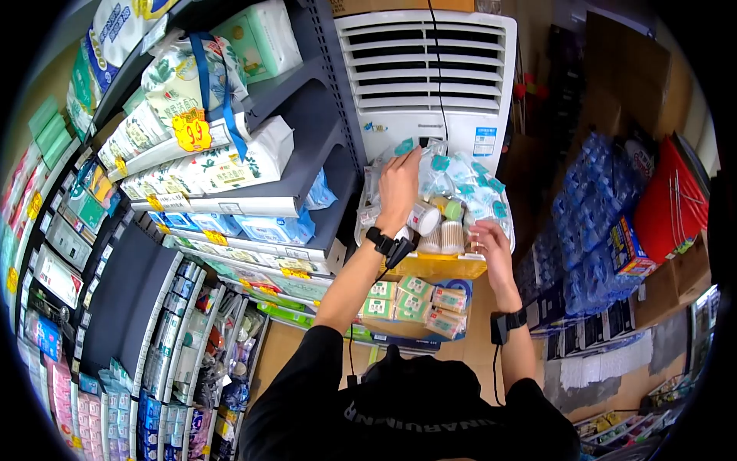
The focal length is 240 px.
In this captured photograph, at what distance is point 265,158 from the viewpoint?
14.73 inches

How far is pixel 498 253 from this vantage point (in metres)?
0.41

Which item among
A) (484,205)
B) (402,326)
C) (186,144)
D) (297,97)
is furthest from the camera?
(402,326)

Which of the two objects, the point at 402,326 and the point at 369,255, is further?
the point at 402,326

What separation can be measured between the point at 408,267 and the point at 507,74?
0.68 meters

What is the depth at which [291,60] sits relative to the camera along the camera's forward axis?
34.4 cm

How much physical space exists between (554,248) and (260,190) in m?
1.39

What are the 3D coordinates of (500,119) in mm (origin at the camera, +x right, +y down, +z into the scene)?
(367, -306, 536)

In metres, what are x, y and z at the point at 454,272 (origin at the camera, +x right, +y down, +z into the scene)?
(0.297, 0.144, 0.778)

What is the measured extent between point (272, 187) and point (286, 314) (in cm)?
117.6

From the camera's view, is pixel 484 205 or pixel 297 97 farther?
pixel 484 205

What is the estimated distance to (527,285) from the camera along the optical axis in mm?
1359

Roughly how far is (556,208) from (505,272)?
38.75 inches

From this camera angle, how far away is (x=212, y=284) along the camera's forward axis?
1.27 metres

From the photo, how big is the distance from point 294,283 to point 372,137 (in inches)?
22.72

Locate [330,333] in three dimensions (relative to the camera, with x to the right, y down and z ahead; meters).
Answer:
(-0.065, 0.180, 0.388)

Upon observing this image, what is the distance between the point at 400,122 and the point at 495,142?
0.29m

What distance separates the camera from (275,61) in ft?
1.05

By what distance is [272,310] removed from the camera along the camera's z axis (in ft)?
4.81

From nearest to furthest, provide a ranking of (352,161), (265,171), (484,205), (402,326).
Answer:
(265,171) → (484,205) → (352,161) → (402,326)

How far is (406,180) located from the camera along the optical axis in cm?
43.6

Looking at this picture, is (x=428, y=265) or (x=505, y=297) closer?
(x=505, y=297)

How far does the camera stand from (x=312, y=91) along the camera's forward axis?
462 mm
